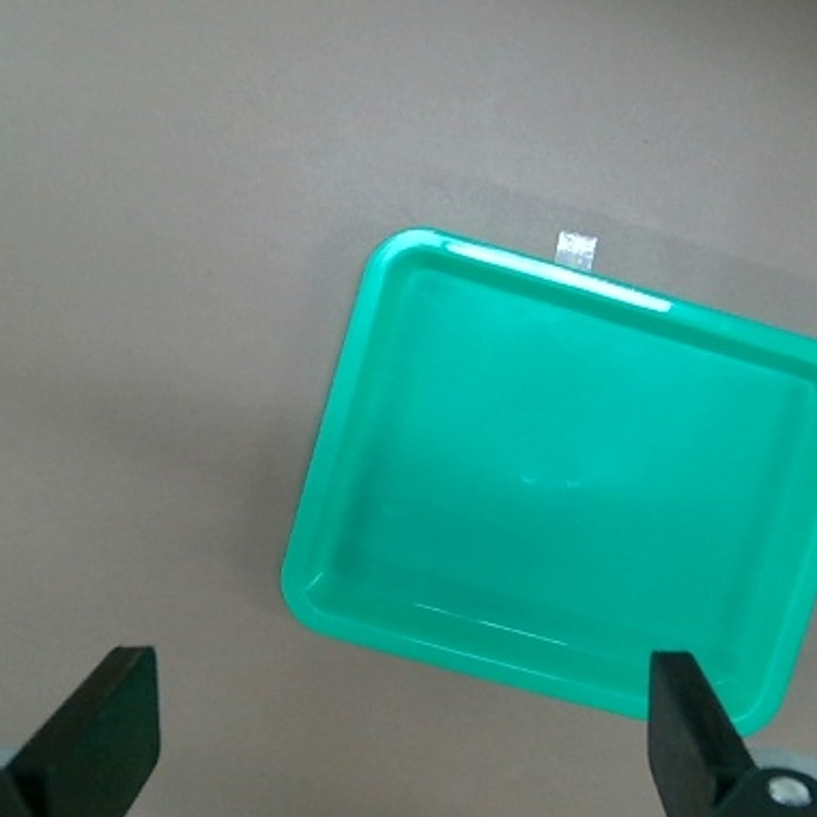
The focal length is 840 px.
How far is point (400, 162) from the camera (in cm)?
53.7
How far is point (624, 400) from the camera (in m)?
0.550
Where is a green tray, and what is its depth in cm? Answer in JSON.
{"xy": [577, 471], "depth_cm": 55.2}
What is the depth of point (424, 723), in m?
0.559
